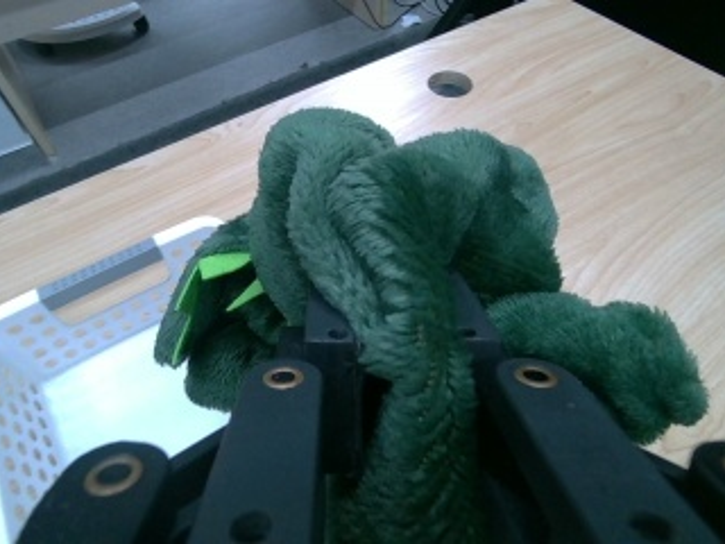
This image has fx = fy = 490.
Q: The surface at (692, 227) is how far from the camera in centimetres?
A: From the lens, the surface at (692, 227) is about 43 centimetres away.
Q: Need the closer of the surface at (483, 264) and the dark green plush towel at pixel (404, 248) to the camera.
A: Comparing the surface at (483, 264) and the dark green plush towel at pixel (404, 248), the smaller distance from the camera belongs to the dark green plush towel at pixel (404, 248).
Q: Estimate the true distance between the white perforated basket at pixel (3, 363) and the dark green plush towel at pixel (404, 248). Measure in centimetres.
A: The white perforated basket at pixel (3, 363) and the dark green plush towel at pixel (404, 248) sit about 33 centimetres from each other.
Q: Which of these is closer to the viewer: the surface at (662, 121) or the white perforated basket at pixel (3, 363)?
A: Of the surface at (662, 121) and the white perforated basket at pixel (3, 363), nearest the camera position is the white perforated basket at pixel (3, 363).
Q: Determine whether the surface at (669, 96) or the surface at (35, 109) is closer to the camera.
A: Between the surface at (669, 96) and the surface at (35, 109), the lens is nearest to the surface at (669, 96).
